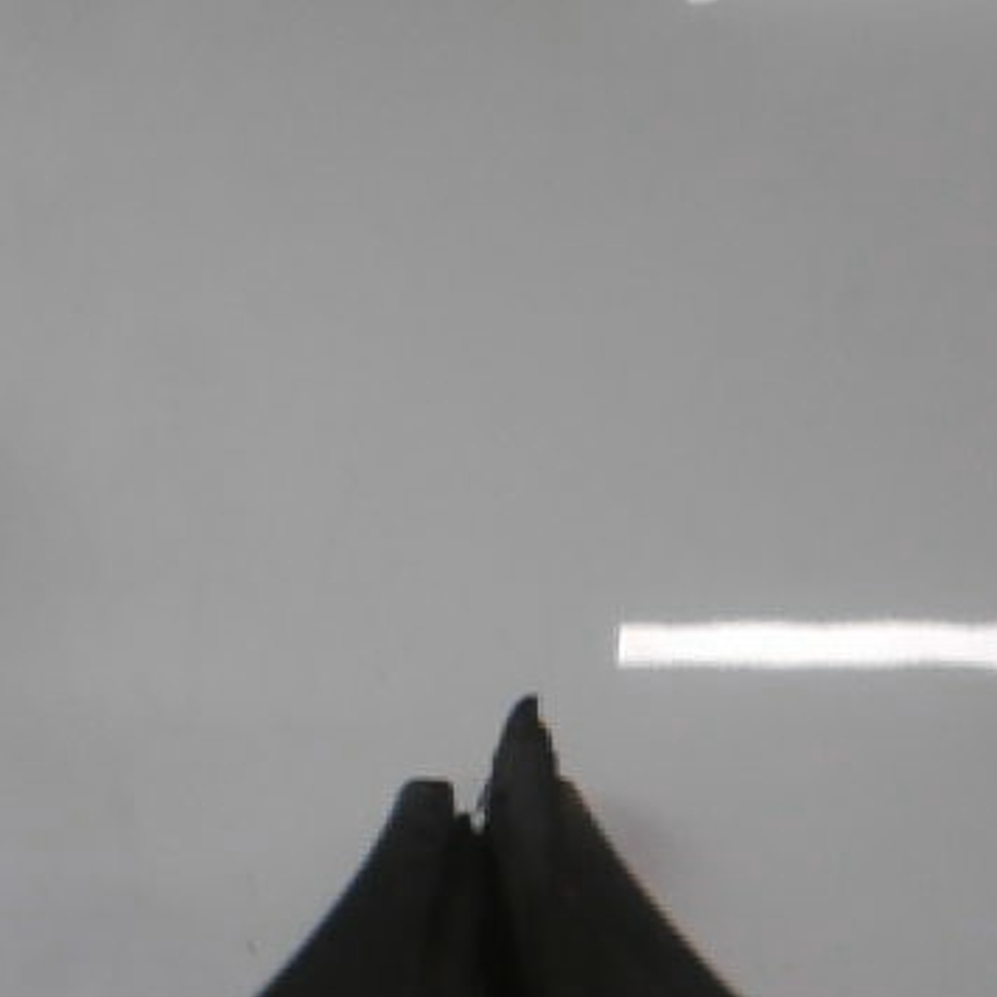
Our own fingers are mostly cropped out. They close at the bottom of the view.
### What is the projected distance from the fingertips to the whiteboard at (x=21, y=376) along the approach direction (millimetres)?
347 millimetres

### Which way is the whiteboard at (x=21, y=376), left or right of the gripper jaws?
Left

